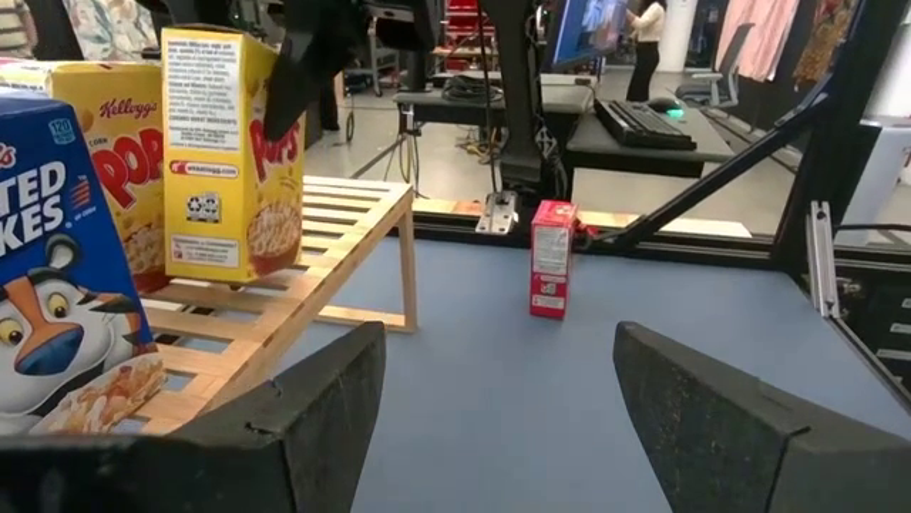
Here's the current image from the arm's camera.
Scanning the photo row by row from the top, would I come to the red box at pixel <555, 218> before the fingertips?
yes
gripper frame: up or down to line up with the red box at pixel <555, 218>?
down
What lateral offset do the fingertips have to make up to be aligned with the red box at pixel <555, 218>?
3.6 inches right
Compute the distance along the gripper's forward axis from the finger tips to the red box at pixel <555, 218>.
15.2 inches
